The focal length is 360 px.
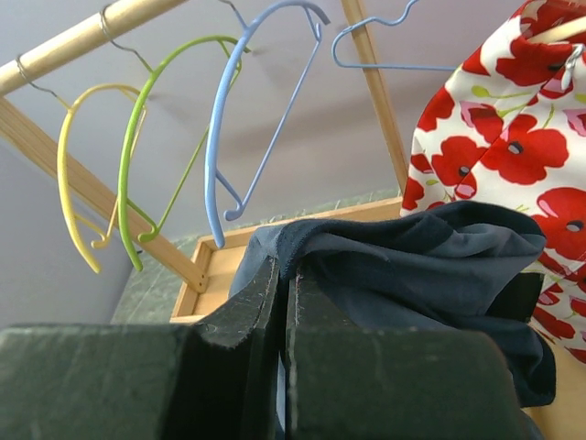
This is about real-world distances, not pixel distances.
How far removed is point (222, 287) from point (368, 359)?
854 mm

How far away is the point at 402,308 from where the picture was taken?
148 mm

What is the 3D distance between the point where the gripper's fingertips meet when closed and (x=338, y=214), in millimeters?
647

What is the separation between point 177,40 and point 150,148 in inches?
10.89

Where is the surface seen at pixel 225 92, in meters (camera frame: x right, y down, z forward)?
(-0.075, -0.126, 0.360)

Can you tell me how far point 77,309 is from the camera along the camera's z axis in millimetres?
910

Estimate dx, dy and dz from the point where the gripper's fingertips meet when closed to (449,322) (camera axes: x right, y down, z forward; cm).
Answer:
(7.4, 2.9, 1.5)

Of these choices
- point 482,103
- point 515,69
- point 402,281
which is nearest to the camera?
point 402,281

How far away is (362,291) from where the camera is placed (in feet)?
0.471

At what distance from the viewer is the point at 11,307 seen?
0.775m

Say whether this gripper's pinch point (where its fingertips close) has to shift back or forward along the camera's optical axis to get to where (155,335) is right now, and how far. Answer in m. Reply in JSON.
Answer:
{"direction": "back", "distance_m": 0.116}

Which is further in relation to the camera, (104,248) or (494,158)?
(104,248)

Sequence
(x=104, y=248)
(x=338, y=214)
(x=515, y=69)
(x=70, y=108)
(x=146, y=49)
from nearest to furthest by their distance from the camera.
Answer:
(x=515, y=69)
(x=70, y=108)
(x=146, y=49)
(x=338, y=214)
(x=104, y=248)

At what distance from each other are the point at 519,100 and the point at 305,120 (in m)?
0.511

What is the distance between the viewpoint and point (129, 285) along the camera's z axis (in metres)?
1.007

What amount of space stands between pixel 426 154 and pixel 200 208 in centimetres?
72.8

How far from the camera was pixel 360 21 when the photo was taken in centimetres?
35.7

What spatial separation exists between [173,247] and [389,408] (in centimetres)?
81.1

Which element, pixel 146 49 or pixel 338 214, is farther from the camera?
pixel 338 214

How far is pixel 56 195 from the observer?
929 mm

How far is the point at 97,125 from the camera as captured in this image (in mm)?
778

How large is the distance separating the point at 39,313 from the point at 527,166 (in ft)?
3.247

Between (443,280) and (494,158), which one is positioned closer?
(443,280)

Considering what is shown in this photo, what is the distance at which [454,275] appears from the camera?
0.161m

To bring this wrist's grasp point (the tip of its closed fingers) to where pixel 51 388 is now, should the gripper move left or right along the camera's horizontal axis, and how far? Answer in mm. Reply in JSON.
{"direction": "left", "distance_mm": 16}

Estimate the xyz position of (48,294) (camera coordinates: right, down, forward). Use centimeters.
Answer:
(-60.2, 18.3, 85.3)

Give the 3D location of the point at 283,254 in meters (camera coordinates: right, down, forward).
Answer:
(-0.006, 0.013, 0.125)
